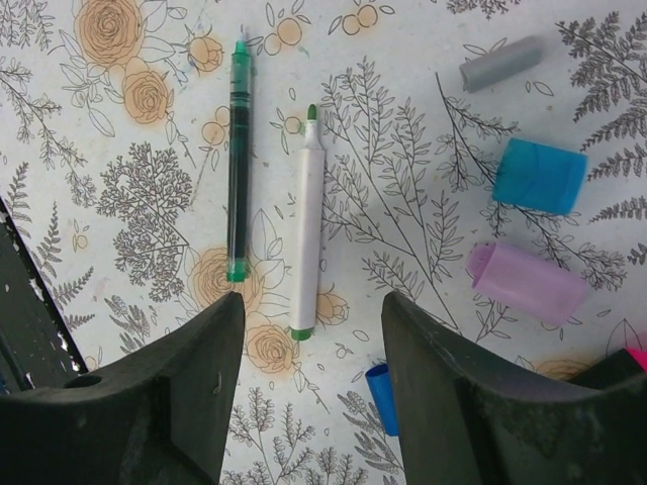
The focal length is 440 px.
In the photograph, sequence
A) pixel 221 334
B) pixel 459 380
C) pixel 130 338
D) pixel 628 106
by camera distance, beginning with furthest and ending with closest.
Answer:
pixel 130 338
pixel 628 106
pixel 221 334
pixel 459 380

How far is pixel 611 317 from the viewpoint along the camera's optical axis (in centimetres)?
19.2

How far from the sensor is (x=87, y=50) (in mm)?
230

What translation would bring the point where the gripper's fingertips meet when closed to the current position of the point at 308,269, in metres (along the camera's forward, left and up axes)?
(0.065, 0.003, 0.007)

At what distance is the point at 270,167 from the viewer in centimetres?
21.6

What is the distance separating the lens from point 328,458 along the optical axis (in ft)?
0.754

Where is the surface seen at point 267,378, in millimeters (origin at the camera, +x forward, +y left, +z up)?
(232, 30, -73)

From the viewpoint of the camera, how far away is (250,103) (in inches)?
8.43

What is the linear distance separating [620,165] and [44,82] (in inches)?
11.39

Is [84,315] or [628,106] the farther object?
[84,315]

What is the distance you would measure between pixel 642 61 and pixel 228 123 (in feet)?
0.593

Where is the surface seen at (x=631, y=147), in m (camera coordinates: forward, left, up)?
(0.182, -0.127, 0.039)

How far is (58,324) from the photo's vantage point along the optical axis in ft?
0.844

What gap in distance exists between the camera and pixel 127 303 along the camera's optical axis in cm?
24.5

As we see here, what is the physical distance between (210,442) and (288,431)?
14.1 cm

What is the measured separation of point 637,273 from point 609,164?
0.048 meters

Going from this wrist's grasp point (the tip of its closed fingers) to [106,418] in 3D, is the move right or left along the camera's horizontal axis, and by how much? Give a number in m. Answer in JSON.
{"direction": "left", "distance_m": 0.023}

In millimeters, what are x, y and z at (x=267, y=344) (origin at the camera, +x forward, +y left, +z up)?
(229, 30, -53)

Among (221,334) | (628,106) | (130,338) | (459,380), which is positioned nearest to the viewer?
(459,380)

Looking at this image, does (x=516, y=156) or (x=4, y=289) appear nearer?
(x=516, y=156)

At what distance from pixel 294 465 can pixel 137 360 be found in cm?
17.8

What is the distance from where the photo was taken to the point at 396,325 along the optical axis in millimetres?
125

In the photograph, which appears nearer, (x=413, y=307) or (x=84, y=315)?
(x=413, y=307)

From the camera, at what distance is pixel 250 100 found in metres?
0.214

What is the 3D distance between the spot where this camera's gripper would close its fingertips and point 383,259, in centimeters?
7.0

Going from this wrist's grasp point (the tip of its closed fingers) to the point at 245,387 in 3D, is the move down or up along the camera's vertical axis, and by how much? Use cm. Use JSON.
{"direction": "down", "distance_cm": 5.9}

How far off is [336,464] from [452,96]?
19.2 cm
